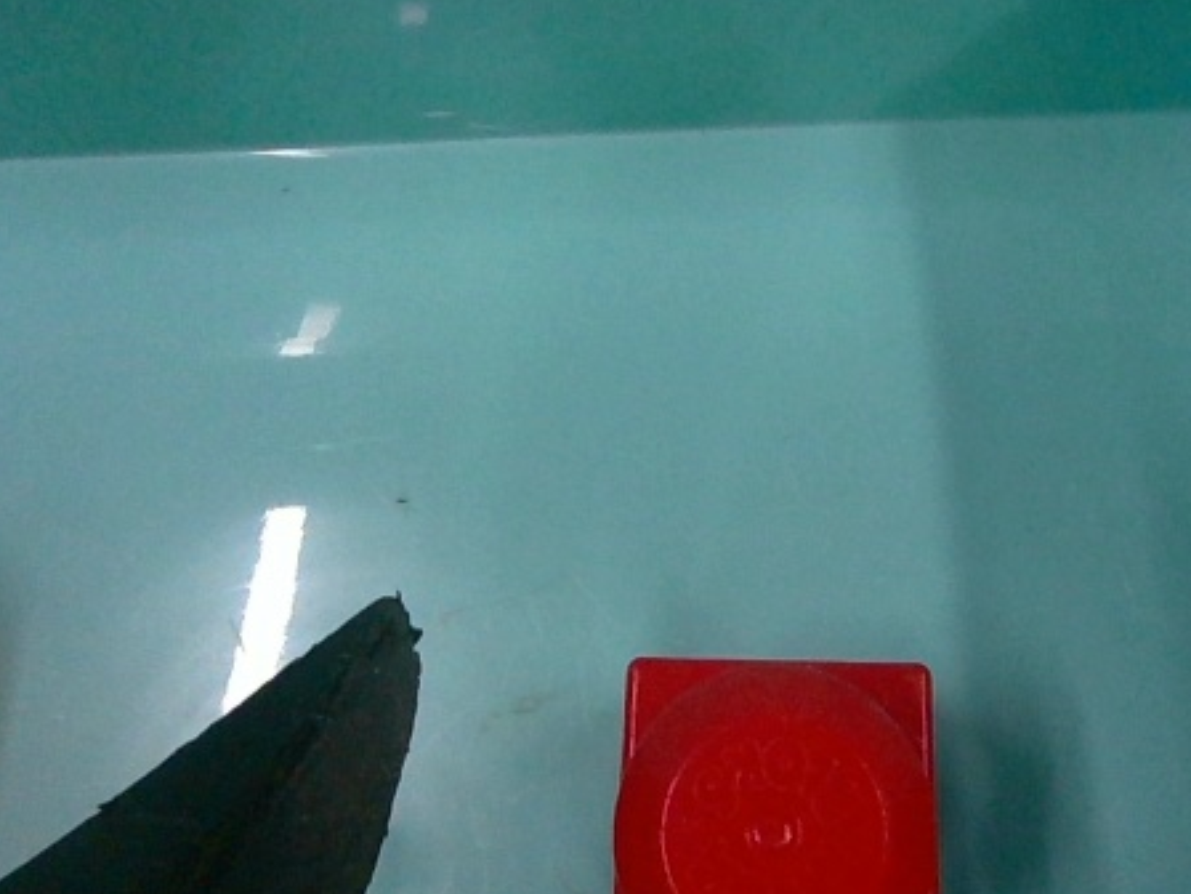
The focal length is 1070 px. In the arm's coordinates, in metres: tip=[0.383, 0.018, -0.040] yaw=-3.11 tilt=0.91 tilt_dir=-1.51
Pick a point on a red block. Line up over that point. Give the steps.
Red block: pixel (774, 828)
Spot straight below the gripper: (844, 674)
Offset right in the image ≈ -0.008 m
Offset up in the image ≈ -0.017 m
Image right, in the arm's axes = (cos(yaw), sin(yaw)) = (cos(-3.11), sin(-3.11)) = (-1.000, -0.032)
Image up, in the arm's axes = (-sin(yaw), cos(yaw)) = (0.032, -1.000)
Move = offset right × image right + offset up × image up = -0.008 × (-1.000, -0.032) + (-0.017) × (0.032, -1.000) = (0.007, 0.017) m
Goal = tip + move = (0.383, 0.018) + (0.007, 0.017) = (0.390, 0.035) m
Distance to move = √(0.007² + 0.017²) = 0.018 m
Already lined up (within 0.02 m)? 0.018 < 0.02, so yes
